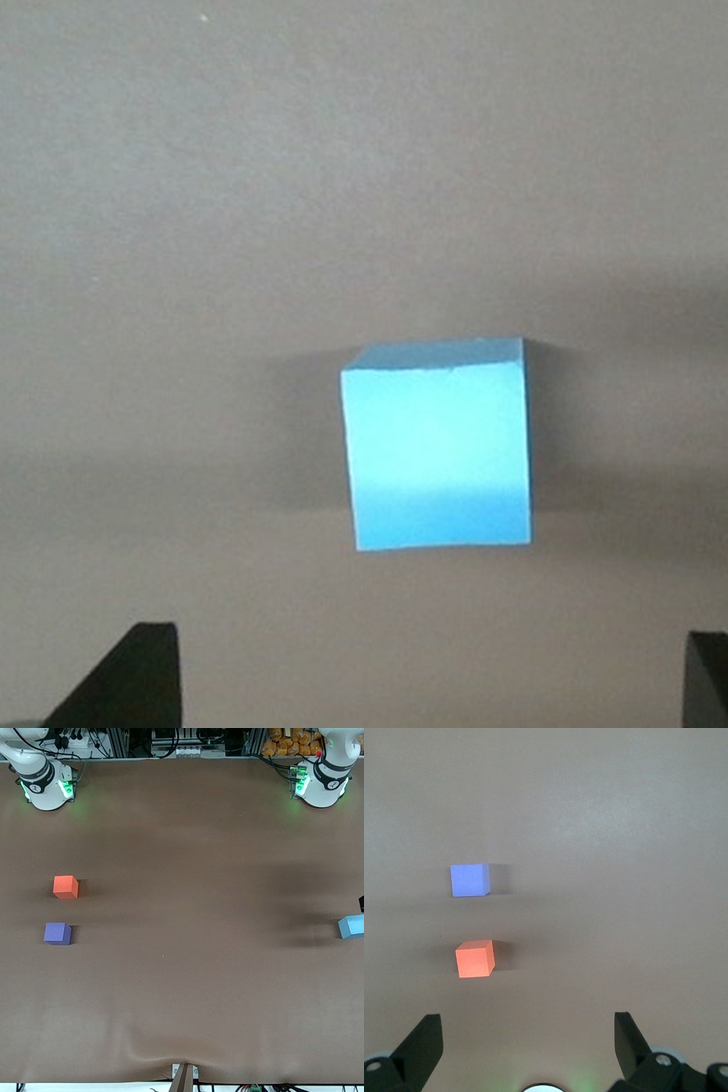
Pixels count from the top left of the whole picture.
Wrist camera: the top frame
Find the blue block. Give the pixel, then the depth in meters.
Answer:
(436, 446), 0.270 meters

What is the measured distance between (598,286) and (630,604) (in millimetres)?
128

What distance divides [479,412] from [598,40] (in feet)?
0.48

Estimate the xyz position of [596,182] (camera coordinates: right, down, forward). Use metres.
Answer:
(0.086, -0.067, 0.309)

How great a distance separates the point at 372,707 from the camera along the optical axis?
35.4 cm

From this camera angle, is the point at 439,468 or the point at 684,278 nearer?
the point at 439,468

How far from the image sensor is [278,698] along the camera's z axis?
0.36 metres

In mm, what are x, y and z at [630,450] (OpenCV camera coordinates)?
(103, 34, 322)

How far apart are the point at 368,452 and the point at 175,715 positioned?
126 millimetres

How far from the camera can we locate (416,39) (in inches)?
12.29

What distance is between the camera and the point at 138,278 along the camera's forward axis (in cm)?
34.3

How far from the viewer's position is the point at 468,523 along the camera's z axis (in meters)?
0.27

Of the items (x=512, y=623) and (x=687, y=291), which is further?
(x=512, y=623)

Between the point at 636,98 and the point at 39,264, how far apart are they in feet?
0.77

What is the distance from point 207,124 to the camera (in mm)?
330

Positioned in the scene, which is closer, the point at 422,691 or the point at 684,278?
the point at 684,278

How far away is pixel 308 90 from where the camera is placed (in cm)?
32.2

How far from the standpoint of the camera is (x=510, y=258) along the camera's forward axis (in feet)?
1.05
